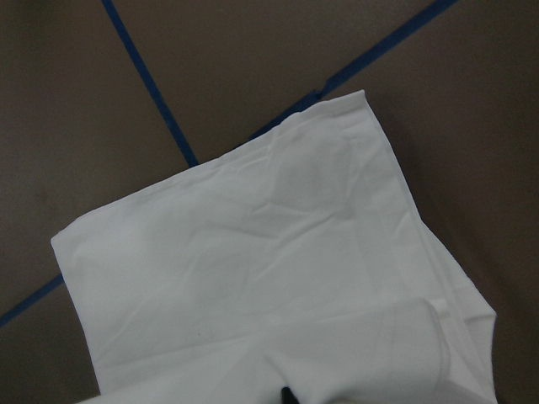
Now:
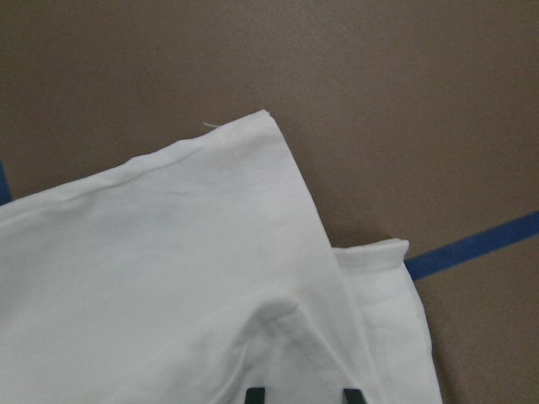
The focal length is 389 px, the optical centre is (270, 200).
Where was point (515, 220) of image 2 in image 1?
[417, 14]
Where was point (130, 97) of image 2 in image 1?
[200, 25]
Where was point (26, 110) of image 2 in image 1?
[157, 49]
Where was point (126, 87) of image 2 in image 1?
[197, 20]
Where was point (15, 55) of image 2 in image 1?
[147, 25]
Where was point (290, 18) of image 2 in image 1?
out of view
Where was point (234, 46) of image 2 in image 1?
out of view
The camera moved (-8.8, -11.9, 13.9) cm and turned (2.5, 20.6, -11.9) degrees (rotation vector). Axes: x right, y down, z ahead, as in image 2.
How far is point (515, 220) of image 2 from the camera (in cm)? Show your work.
Same point in image 1: (417, 14)
Lens distortion: small
Without the rotation = (417, 14) rotated by (-2.5, -20.6, 11.9) degrees = (300, 65)
Shift in x = 300 - 515 = -215 px
Pixels from centre = 300 - 270 = 30 px
Depth = (focal length * move right - pixels from centre * move ahead) / shift = (389 * (-8.8) - 30 * 13.9) / (-215) = (-3423.2 - 417) / (-215) = -3840.2 / (-215) = 17.9 cm
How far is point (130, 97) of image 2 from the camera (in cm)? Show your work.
Same point in image 1: (200, 25)
Lens distortion: small
Without the rotation = (200, 25) rotated by (-2.5, -20.6, 11.9) degrees = (86, -2)
Shift in y = -2 - 97 = -99 px
Pixels from centre = -2 - 200 = -202 px
Depth = (focal length * move down - pixels from centre * move ahead) / shift = (389 * (-11.9) - (-202) * 13.9) / (-99) = (-4629.1 - (-2807.8)) / (-99) = -1821.3 / (-99) = 18.4 cm
